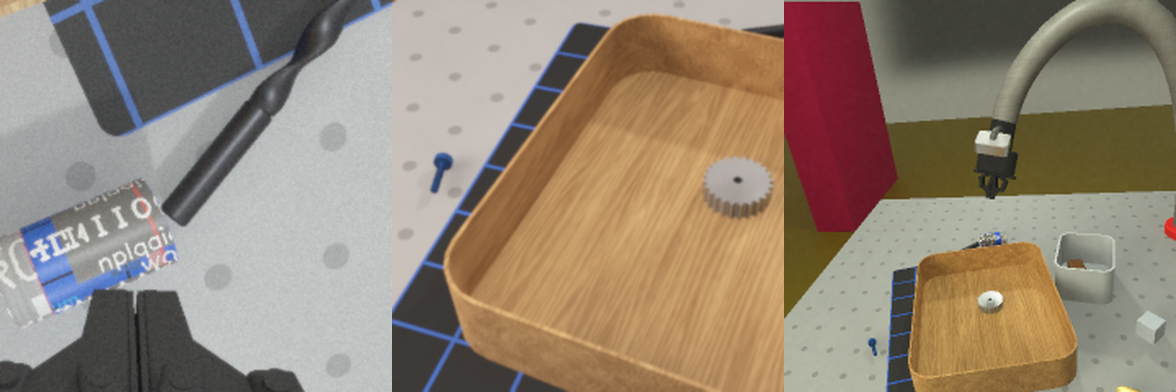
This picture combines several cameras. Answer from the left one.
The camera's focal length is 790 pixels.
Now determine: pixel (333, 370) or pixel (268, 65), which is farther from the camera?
Checking pixel (333, 370) against pixel (268, 65), the farther from the camera turns out to be pixel (333, 370).
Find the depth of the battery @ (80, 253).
Along the camera's viewing axis, the battery @ (80, 253) is 10.4 inches out.
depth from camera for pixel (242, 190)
Pixel (242, 190) is at a depth of 12.2 inches.
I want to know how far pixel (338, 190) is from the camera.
In this image, the depth of pixel (338, 190) is roughly 12.7 inches.
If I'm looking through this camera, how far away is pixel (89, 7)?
In camera coordinates, pixel (89, 7) has a depth of 10.7 inches.
